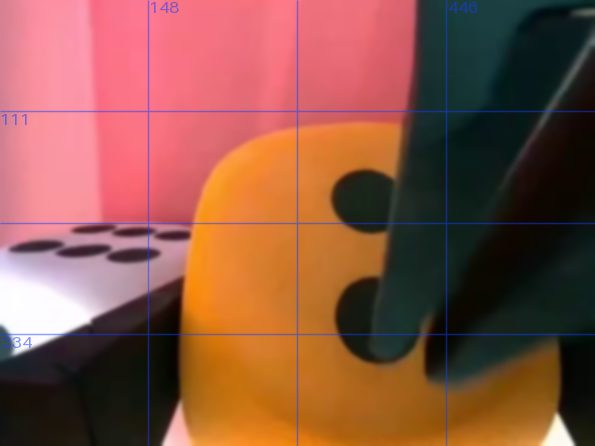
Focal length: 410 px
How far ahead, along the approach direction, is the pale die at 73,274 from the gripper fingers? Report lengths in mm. 19
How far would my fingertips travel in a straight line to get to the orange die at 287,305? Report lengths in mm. 35
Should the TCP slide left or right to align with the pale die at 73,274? left
